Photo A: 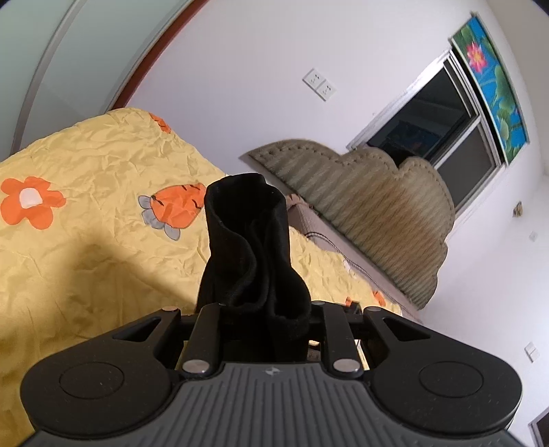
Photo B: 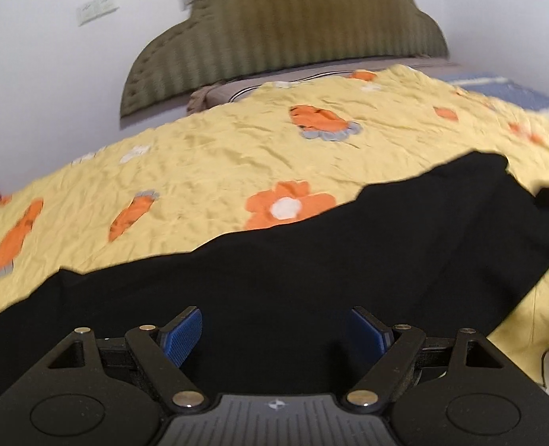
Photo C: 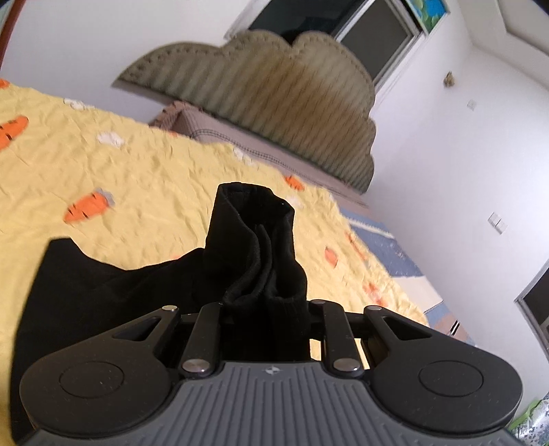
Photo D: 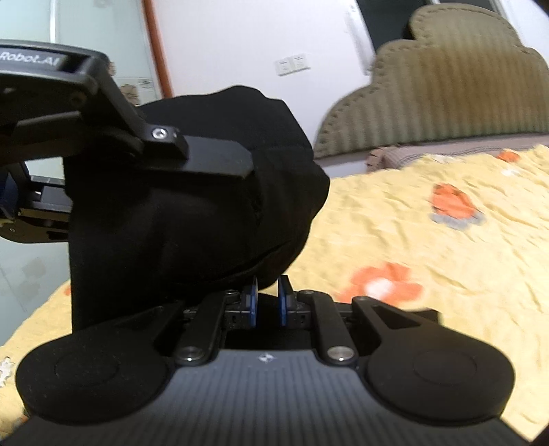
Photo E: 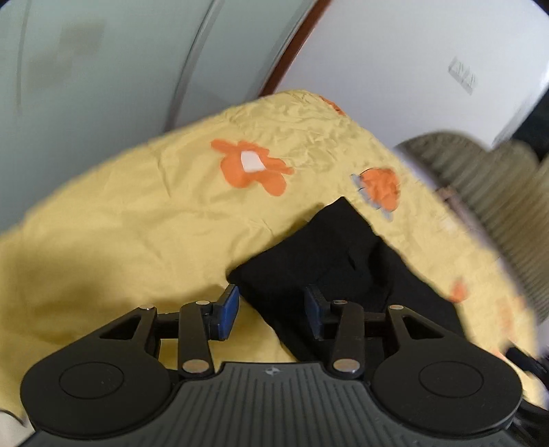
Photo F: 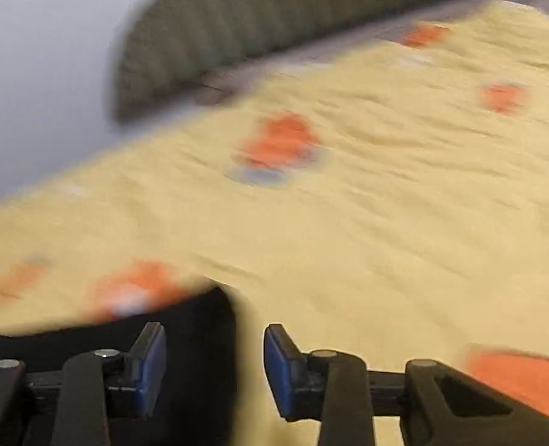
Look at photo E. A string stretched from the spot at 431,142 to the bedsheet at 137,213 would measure 134 centimeters.
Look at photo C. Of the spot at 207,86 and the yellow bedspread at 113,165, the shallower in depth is the yellow bedspread at 113,165.
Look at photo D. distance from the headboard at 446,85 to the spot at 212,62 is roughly 131 centimeters
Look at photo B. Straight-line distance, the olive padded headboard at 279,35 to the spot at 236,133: 101 centimeters.
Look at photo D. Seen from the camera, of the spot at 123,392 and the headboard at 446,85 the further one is the headboard at 446,85.
